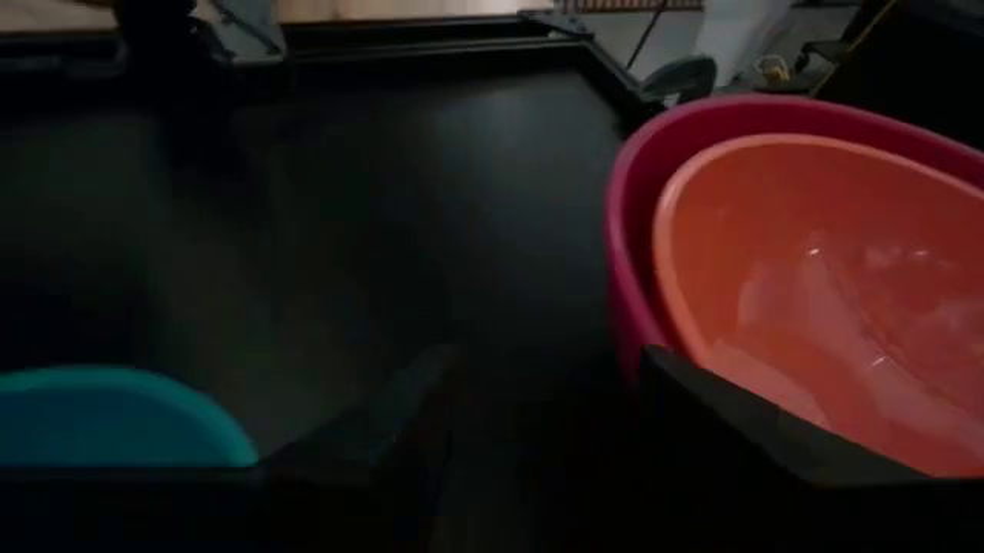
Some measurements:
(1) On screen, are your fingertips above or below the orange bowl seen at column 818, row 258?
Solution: below
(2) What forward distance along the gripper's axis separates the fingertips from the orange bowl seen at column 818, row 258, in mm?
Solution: about 160 mm
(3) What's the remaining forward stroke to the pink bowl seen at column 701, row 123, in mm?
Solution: about 170 mm
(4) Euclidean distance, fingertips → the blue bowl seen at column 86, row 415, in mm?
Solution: about 162 mm
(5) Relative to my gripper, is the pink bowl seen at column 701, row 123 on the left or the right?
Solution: right
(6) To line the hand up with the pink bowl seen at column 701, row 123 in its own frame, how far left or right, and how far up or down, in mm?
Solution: right by 94 mm, up by 41 mm
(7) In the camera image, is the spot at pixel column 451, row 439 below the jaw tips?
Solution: yes
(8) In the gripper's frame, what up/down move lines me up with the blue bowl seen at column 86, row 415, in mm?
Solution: down by 46 mm
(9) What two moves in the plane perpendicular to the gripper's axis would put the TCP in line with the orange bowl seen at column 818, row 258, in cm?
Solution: right by 16.4 cm, down by 2.9 cm
